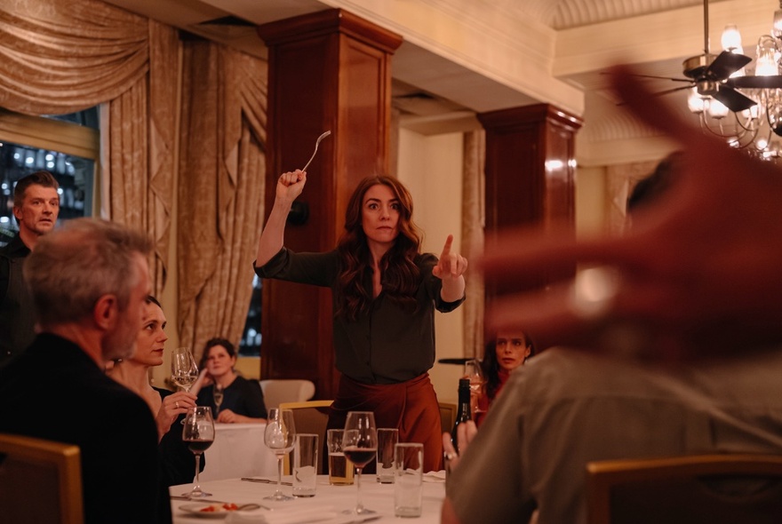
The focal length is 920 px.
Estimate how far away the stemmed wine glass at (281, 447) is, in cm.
223.0
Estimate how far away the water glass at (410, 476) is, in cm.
191.3
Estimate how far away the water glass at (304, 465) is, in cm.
218.0
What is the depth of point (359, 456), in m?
2.051
